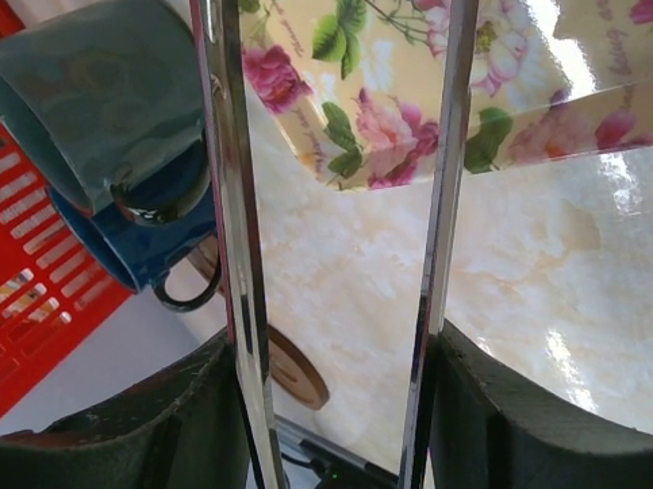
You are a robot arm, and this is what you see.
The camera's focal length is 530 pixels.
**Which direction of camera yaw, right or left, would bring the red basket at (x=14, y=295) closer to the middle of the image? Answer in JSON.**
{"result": "left"}

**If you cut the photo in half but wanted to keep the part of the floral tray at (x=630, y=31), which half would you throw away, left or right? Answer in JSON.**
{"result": "left"}

